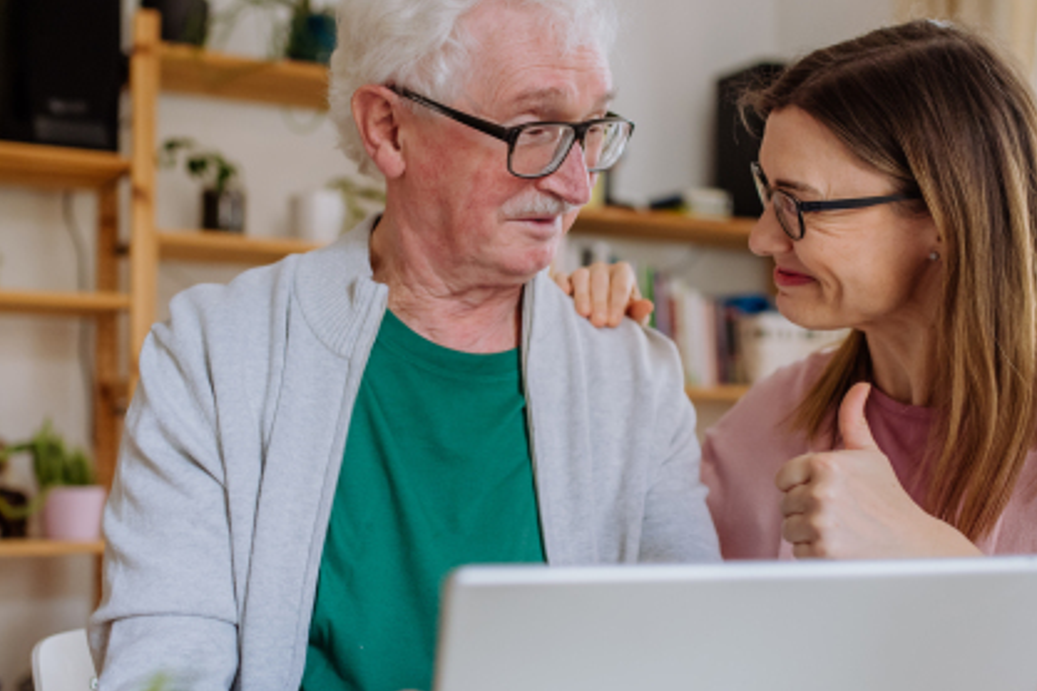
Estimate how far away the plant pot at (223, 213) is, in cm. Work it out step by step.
Edge pixels: (200, 210), (245, 210)
Real size ≈ 11.2 cm
Size in the image = 245 − 200 = 45 px
Focal length ≈ 1230 px
Distance from the camera = focal length × real size ÷ size in the image = 1230 × 11.2 ÷ 45 = 306.1 cm
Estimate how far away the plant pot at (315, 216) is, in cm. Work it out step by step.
Edge pixels: (319, 188), (319, 245)
Real size ≈ 14.6 cm
Size in the image = 245 − 188 = 57 px
Distance from the camera = focal length × real size ÷ size in the image = 1230 × 14.6 ÷ 57 = 315.1 cm
